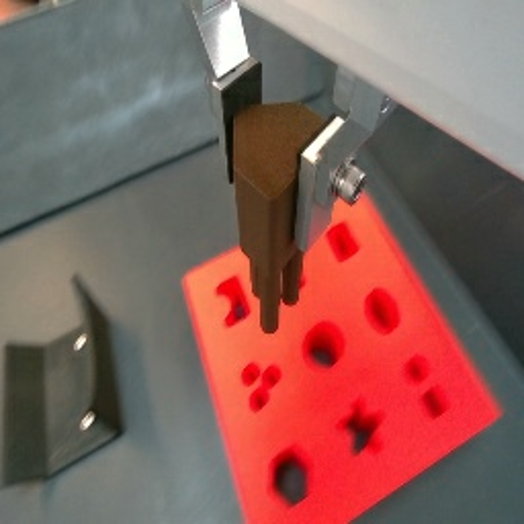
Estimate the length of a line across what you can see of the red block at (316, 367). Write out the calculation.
Real size ≈ 23.0 cm
Edge pixels: (222, 425), (431, 299)
Size in the image = √((431 − 222)² + (425 − 299)²) = 244 px
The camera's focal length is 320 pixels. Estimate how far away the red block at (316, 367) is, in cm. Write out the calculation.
Depth = focal length × real size ÷ size in the image = 320 × 23.0 ÷ 244 = 30.2 cm
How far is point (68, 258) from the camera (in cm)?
45.1
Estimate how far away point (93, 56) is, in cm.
47.4
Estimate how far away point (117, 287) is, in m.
0.424
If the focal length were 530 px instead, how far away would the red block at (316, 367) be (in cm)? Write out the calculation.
Depth = focal length × real size ÷ size in the image = 530 × 23.0 ÷ 244 = 50.0 cm
